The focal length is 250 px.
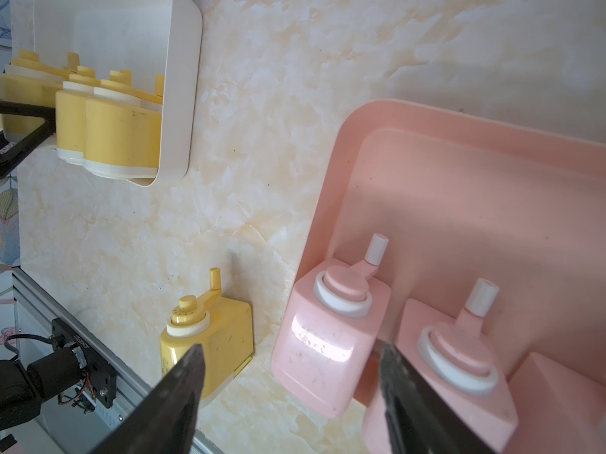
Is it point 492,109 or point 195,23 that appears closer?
point 492,109

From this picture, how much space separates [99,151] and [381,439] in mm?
280

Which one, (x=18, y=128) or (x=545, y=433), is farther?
(x=18, y=128)

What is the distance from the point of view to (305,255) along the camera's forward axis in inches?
7.43

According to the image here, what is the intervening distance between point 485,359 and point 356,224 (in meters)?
0.110

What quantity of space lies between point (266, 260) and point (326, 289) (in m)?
0.116

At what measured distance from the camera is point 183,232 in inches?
11.70

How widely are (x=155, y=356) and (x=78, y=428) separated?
34.4cm

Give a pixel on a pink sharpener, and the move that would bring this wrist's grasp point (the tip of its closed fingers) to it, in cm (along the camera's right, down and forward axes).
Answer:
[326, 342], offset (1.7, 1.2, 4.7)

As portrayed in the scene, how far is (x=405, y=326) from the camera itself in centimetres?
15.7

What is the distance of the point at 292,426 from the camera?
0.878 ft

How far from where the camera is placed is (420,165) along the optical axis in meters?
0.182

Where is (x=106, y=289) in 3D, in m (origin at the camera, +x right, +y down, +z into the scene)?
(-0.310, 0.091, 0.388)

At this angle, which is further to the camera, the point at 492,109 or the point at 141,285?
the point at 141,285

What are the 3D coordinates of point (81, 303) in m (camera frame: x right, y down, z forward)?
(-0.387, 0.124, 0.430)

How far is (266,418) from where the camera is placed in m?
0.282

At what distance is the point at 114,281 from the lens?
37.5cm

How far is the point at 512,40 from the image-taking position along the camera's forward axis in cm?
15.5
